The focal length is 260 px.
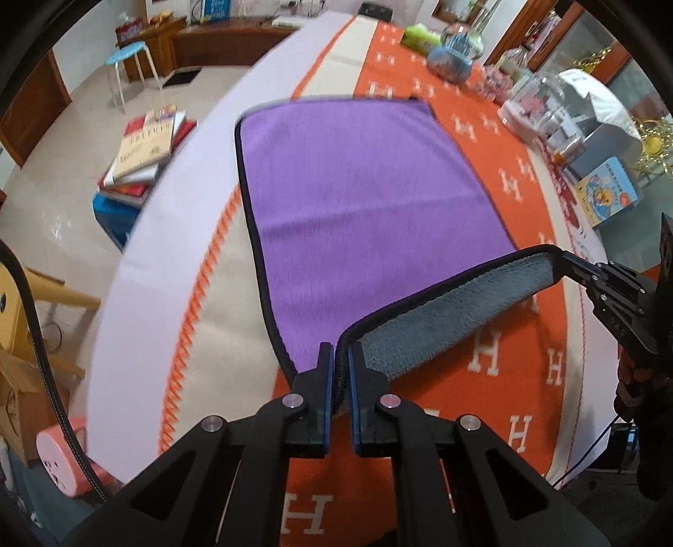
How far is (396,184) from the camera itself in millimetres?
249

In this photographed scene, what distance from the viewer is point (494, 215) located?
0.898 ft

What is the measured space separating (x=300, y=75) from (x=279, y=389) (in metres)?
0.41

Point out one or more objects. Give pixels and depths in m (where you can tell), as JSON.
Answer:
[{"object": "picture book", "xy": [607, 193]}, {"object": "stool", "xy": [127, 52]}, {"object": "purple towel", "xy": [362, 186], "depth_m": 0.239}]

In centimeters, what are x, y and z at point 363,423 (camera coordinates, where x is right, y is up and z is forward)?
(0.8, -4.0, 6.7)

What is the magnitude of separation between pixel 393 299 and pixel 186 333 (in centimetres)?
16.8

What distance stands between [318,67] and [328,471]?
51.9 centimetres

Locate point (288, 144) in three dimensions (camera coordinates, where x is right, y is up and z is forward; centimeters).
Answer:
(-4.8, 14.6, 23.7)

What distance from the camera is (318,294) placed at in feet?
0.65

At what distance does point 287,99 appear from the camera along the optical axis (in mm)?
269

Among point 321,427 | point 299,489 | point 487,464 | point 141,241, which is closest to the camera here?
point 487,464

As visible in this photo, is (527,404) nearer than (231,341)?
No

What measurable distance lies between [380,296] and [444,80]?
1.733 ft

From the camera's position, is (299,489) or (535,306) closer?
(299,489)

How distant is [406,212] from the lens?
0.24 m

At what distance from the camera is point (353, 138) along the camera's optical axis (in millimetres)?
258

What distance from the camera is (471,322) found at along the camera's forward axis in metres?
0.16

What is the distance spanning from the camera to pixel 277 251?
202 millimetres
